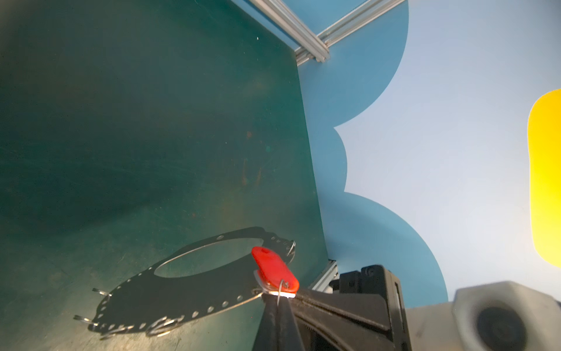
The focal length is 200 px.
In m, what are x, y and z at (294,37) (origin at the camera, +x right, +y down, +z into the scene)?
(0.051, -0.395, 0.529)

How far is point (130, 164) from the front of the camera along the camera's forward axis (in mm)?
268

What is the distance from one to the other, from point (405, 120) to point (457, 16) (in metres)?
0.224

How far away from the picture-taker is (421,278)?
59.8 centimetres

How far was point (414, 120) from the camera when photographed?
54.1 centimetres

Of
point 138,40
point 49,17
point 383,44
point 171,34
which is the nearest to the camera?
point 49,17

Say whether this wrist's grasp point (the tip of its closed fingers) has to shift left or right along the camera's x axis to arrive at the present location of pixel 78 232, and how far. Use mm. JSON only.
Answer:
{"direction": "left", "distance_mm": 224}

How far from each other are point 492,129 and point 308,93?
0.491 meters

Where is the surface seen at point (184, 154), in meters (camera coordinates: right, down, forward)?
(-0.153, -0.063, 0.327)

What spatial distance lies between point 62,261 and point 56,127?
0.136 meters

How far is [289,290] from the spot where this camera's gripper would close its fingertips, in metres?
0.020

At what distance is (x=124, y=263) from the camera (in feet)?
0.831

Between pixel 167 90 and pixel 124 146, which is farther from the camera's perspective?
pixel 167 90

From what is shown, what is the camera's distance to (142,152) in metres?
0.281

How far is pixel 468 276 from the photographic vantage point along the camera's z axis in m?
0.532

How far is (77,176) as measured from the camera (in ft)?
0.742

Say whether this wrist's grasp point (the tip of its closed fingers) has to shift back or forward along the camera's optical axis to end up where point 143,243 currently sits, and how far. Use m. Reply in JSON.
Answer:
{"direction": "forward", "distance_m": 0.178}

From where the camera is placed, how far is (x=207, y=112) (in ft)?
1.213

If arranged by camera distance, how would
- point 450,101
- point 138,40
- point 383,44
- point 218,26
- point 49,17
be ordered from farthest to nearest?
point 383,44, point 450,101, point 218,26, point 138,40, point 49,17

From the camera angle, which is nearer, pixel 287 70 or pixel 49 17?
pixel 49 17

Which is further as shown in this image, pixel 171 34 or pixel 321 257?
pixel 321 257

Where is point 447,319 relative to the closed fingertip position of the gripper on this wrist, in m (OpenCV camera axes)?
(0.110, 0.022, 0.030)

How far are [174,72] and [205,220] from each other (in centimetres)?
23.9

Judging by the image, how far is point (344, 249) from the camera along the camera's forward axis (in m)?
0.715

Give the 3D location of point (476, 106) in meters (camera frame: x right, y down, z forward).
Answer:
(0.477, -0.198, 0.468)

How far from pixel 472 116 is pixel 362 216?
1.182ft

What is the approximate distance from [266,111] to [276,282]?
1.538 ft
